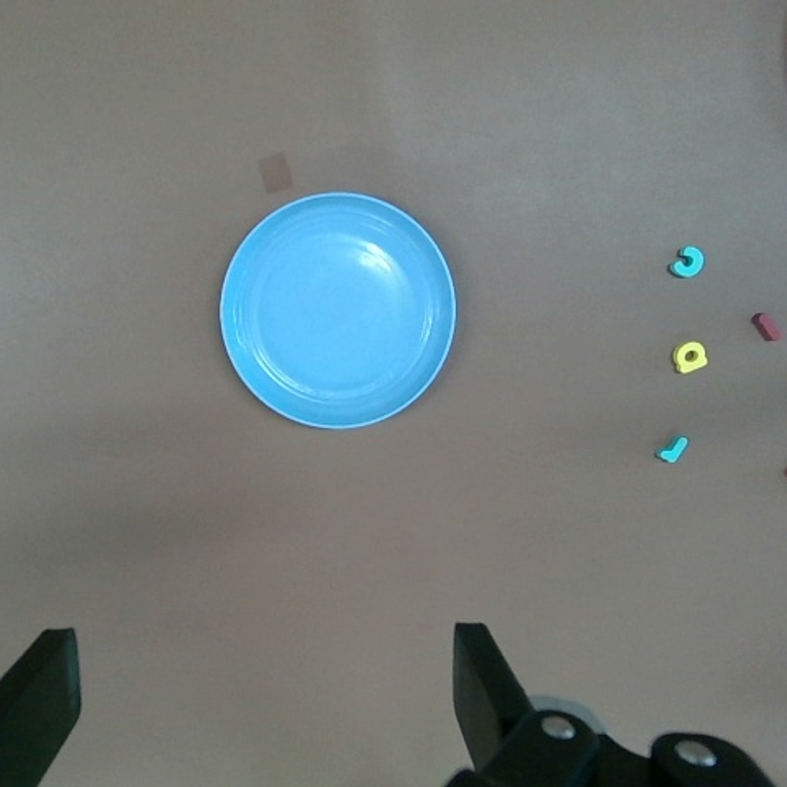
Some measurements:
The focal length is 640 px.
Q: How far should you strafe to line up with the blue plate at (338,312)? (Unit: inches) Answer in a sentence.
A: The left-right offset of the blue plate at (338,312) with respect to the end effector is 1.3 inches right.
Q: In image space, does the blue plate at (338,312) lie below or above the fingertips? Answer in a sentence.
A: In the shot, the blue plate at (338,312) is above the fingertips.
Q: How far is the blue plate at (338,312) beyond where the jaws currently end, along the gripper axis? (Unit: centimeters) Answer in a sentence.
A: Ignoring sideways offset, the blue plate at (338,312) is ahead of the fingertips along the gripper's axis by 39.7 centimeters.
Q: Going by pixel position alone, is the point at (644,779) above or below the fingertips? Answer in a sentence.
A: In the photo, the point at (644,779) is below the fingertips.
